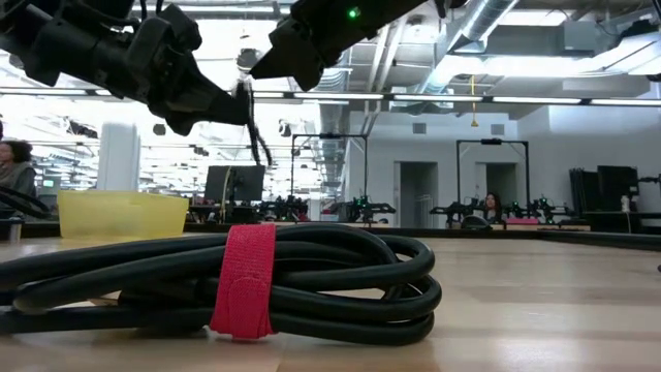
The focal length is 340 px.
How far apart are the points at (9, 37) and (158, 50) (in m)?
0.190
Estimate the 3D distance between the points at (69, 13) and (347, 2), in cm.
29.2
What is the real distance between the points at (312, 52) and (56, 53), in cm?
26.4
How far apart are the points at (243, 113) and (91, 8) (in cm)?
18.2
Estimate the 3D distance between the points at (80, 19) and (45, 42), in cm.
5.8
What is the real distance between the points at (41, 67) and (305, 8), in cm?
27.4
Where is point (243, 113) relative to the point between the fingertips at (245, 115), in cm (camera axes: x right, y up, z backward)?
0.2, -0.1, 1.8
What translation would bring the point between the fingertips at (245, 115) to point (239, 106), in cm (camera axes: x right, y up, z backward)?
-0.2, 0.5, 2.0
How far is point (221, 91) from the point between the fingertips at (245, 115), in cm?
3.9
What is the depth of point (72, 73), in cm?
35.0
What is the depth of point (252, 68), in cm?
37.7
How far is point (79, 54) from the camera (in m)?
0.334
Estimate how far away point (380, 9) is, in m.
0.314
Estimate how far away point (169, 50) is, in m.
0.331
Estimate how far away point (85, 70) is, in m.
0.342
